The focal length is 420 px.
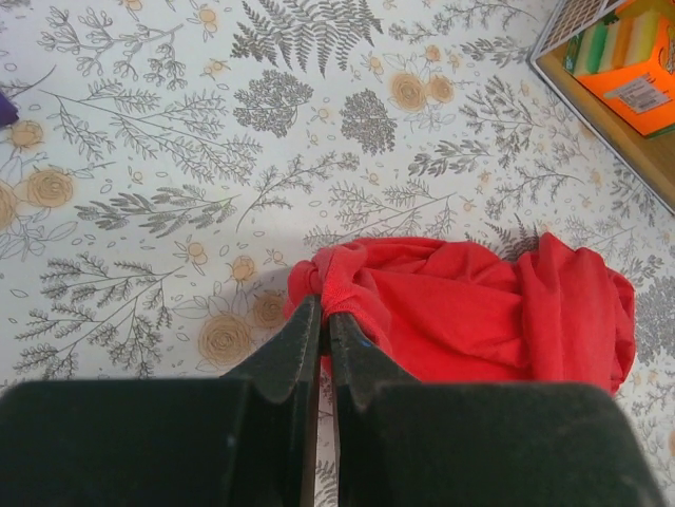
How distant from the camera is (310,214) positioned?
350 millimetres

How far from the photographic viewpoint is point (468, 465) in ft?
0.10

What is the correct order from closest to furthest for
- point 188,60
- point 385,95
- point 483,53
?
1. point 188,60
2. point 385,95
3. point 483,53

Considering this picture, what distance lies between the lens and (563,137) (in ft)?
1.58

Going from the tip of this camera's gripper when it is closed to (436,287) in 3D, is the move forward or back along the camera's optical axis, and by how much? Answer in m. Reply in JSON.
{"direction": "forward", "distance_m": 0.174}

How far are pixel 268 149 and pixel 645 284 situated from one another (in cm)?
49.0

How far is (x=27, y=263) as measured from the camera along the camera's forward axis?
270mm

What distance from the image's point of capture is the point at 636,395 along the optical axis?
0.48 metres

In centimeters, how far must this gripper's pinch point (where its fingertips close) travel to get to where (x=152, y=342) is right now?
19.4

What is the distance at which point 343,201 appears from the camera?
0.36m

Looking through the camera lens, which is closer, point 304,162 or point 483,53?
point 304,162

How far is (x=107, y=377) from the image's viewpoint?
28.0 centimetres

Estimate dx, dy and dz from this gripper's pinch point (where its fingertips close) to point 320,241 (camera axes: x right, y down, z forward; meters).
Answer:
(-0.006, -0.031, 0.201)

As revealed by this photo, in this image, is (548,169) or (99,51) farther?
(548,169)

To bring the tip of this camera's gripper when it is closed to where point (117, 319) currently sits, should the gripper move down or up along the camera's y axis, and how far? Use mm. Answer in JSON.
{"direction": "down", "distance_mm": 25}

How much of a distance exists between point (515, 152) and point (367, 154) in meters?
0.18

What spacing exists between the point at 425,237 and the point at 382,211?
0.05 m

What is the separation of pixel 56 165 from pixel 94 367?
141 mm

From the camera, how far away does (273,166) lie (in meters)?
0.34

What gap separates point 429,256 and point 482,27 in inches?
11.29

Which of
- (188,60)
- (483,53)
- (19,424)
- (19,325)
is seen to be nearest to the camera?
(19,424)

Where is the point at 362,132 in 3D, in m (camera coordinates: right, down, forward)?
(0.030, -0.114, 0.379)

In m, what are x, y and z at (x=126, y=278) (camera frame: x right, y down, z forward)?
(-0.144, 0.015, 0.291)

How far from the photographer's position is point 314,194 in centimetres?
35.4

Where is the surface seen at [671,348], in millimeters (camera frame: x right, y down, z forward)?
(430, 114, 513)

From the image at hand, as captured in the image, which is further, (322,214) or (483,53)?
(483,53)

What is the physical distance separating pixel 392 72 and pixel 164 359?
328 mm
